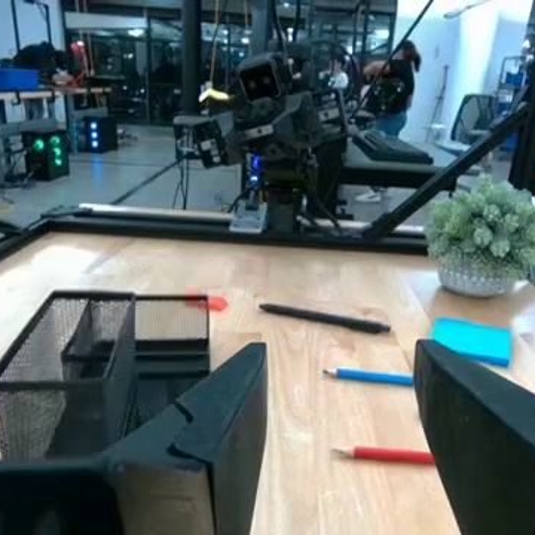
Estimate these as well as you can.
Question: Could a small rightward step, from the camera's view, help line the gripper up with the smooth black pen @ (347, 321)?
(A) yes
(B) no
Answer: A

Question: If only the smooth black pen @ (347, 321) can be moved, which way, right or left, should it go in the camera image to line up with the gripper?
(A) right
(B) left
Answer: B

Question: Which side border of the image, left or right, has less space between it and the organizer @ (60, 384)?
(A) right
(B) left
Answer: B

